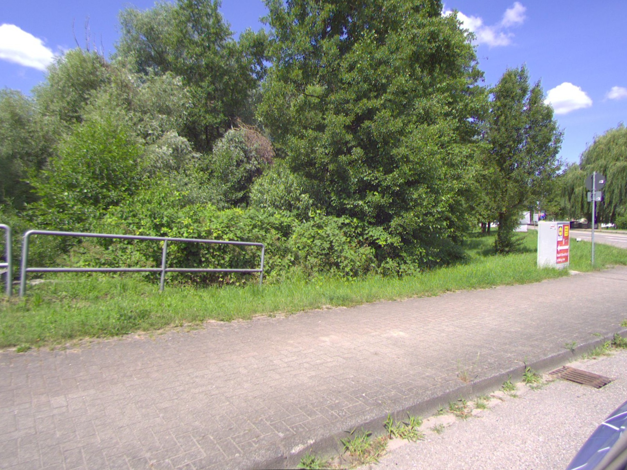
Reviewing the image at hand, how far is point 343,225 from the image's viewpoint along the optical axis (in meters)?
12.0

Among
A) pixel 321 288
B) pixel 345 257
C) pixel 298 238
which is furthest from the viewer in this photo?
pixel 298 238

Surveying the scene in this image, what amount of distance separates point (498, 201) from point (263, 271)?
17402mm

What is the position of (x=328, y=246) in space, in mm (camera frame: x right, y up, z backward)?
(380, -287, -9949)

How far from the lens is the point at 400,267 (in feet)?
37.2

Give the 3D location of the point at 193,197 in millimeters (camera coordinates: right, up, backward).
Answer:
(-5248, 1591, -16844)

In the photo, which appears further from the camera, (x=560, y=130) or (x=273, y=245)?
(x=560, y=130)

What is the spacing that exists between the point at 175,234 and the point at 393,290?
433 centimetres

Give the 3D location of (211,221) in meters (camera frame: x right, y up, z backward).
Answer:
(-2.32, 0.29, -8.79)

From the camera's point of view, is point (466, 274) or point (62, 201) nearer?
point (466, 274)

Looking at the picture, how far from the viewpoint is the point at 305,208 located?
1178 cm

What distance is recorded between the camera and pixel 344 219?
35.3 ft

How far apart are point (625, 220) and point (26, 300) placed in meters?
73.8

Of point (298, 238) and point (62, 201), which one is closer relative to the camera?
point (298, 238)

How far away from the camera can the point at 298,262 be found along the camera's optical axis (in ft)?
31.5

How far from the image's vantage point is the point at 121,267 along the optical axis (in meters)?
7.43

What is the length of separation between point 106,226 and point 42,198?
15.7ft

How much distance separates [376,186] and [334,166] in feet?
5.41

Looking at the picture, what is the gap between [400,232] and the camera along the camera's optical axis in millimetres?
11597

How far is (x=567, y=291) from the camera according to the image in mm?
8253

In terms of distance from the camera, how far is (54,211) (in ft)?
40.8

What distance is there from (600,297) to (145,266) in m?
8.97

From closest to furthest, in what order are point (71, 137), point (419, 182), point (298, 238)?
1. point (298, 238)
2. point (419, 182)
3. point (71, 137)
